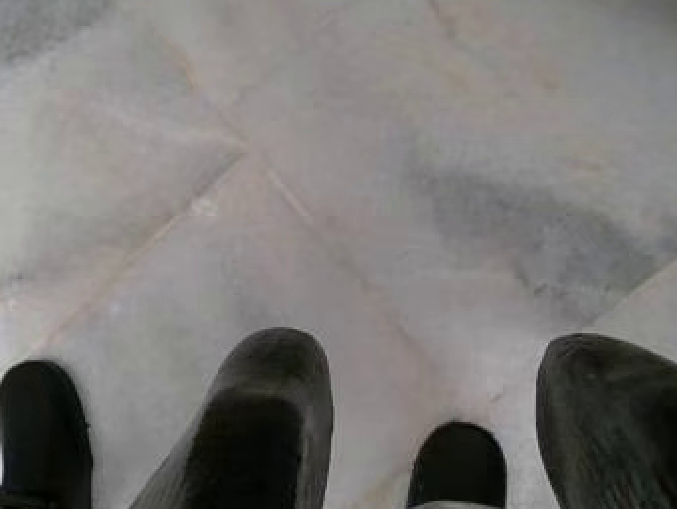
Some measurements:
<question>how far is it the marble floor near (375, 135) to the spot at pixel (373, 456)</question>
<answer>The distance separating the marble floor near (375, 135) and the spot at pixel (373, 456) is roughly 25.7 centimetres.</answer>
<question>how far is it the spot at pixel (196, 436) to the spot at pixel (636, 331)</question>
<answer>The distance separating the spot at pixel (196, 436) and the spot at pixel (636, 331) is roughly 59.1 centimetres.</answer>
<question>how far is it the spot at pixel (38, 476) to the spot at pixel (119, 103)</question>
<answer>The distance separating the spot at pixel (38, 476) and the spot at pixel (119, 103) is roughly 31.5 centimetres.</answer>
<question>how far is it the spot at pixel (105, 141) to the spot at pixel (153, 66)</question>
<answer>The distance separating the spot at pixel (105, 141) and the spot at pixel (153, 66) is roughly 7.6 centimetres.</answer>
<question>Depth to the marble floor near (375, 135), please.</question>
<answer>The range from the camera to the marble floor near (375, 135) is 65.2 centimetres.</answer>
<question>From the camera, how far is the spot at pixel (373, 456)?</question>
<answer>Measured from the camera, the spot at pixel (373, 456) is 61.9 centimetres away.</answer>
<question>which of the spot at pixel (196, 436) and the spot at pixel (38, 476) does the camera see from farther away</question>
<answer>Measured from the camera, the farther of the spot at pixel (196, 436) and the spot at pixel (38, 476) is the spot at pixel (38, 476).</answer>
